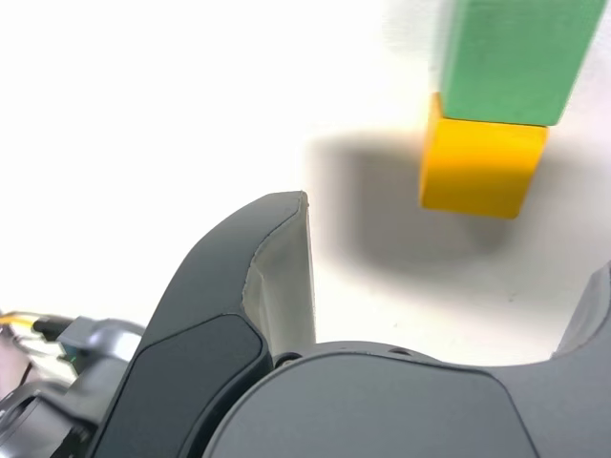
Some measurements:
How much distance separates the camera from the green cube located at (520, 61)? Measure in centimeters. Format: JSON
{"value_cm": 12.2}
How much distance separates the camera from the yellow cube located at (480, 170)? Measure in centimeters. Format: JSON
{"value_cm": 14.5}
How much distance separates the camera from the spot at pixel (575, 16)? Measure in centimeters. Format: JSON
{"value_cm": 11.2}
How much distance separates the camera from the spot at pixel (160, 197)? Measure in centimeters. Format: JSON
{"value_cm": 24.9}
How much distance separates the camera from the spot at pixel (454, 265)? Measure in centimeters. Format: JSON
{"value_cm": 22.1}
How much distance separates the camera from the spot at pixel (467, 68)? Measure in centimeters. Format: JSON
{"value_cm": 12.7}
